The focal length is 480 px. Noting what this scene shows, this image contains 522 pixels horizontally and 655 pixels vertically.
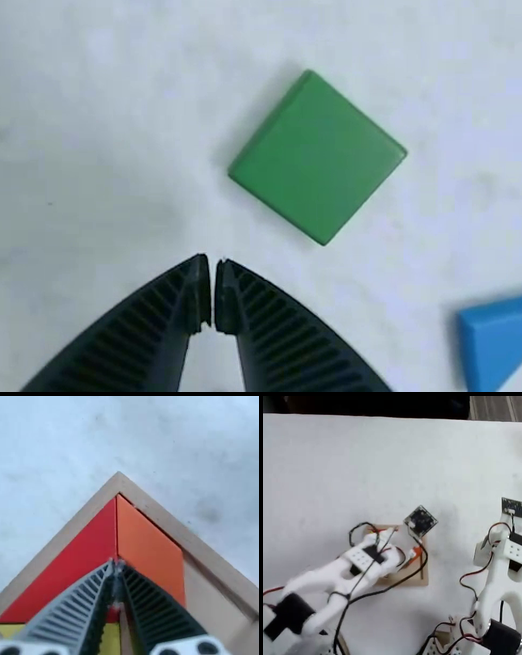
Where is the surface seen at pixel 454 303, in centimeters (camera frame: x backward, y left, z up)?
(-16.1, -6.2, -3.5)

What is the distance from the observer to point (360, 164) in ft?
0.45

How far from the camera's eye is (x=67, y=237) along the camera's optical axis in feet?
0.49

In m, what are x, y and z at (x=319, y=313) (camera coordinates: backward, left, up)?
(-0.160, -0.019, -0.039)

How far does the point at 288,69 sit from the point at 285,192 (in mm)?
34

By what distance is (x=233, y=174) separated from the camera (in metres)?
0.14

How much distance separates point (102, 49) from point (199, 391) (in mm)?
116

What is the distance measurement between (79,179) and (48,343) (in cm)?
5.8

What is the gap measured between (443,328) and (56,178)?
13.3cm

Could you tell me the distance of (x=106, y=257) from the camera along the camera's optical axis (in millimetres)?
151

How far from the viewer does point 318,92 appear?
0.13m

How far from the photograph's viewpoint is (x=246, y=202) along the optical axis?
0.15 m

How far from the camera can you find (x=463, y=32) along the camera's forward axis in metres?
0.14

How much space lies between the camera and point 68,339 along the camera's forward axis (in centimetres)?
15.8

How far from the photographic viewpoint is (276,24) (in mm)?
135

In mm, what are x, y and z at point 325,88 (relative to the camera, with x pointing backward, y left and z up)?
(-132, -17, 28)

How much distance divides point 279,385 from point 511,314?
0.10 m

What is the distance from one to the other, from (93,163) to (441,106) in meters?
0.10
